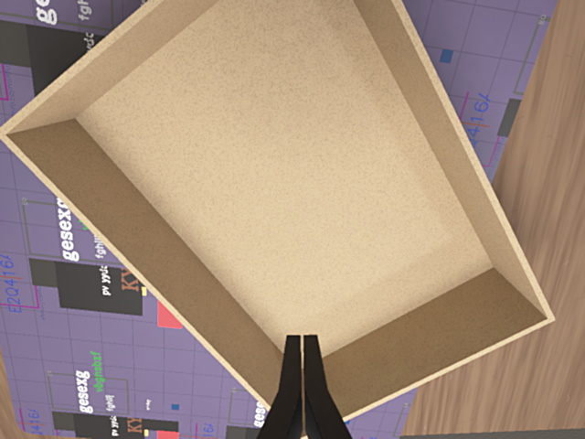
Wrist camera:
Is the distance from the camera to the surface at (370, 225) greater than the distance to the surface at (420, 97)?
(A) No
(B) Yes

B

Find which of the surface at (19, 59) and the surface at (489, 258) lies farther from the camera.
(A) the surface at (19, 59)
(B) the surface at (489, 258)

B

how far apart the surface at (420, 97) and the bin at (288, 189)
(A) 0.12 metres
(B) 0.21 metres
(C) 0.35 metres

A

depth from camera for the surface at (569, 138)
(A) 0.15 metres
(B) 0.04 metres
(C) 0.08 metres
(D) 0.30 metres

D

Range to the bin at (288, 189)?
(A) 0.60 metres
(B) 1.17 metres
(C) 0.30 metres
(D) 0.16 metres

C

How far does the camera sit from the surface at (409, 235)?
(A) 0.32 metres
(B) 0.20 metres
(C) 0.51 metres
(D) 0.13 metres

A

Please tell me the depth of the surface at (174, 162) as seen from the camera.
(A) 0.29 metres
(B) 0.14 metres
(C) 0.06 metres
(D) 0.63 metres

A

